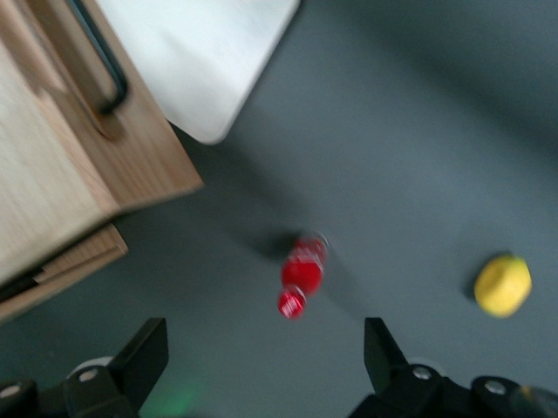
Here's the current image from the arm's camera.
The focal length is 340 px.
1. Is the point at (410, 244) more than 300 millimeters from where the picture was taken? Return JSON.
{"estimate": true}
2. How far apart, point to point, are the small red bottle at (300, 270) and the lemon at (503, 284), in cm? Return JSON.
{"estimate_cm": 28.2}
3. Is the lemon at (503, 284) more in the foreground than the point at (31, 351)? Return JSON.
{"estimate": true}
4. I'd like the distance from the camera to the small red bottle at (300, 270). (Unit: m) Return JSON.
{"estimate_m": 0.410}
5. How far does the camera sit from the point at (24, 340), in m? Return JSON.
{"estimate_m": 0.724}
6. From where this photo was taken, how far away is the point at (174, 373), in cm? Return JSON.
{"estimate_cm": 66.1}
